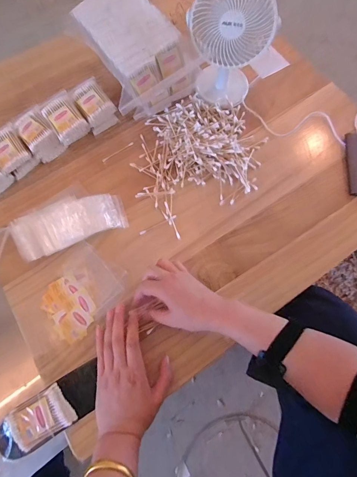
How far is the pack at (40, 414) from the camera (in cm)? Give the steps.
Opposite edges: (13, 439), (68, 401)
Real size ≈ 9.6 cm
Apparent size = sqrt((68 - 13)^2 + (439 - 401)^2) = 67 px
Focal length ≈ 290 px
Depth = focal length * real size / apparent size = 290 * 9.6 / 67 = 41.6 cm
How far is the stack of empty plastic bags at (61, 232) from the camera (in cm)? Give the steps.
Opposite edges: (14, 242), (121, 203)
Real size ≈ 20.0 cm
Apparent size = sqrt((121 - 14)^2 + (242 - 203)^2) = 114 px
Depth = focal length * real size / apparent size = 290 * 20.0 / 114 = 50.9 cm
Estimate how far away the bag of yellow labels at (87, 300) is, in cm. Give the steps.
Opposite edges: (121, 271), (56, 345)
Real size ≈ 16.3 cm
Apparent size = sqrt((121 - 56)^2 + (345 - 271)^2) = 98 px
Depth = focal length * real size / apparent size = 290 * 16.3 / 98 = 48.2 cm
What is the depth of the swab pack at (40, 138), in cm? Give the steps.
Opposite edges: (23, 113), (54, 159)
Real size ≈ 10.6 cm
Apparent size = sqrt((54 - 23)^2 + (159 - 113)^2) = 55 px
Depth = focal length * real size / apparent size = 290 * 10.6 / 55 = 55.9 cm
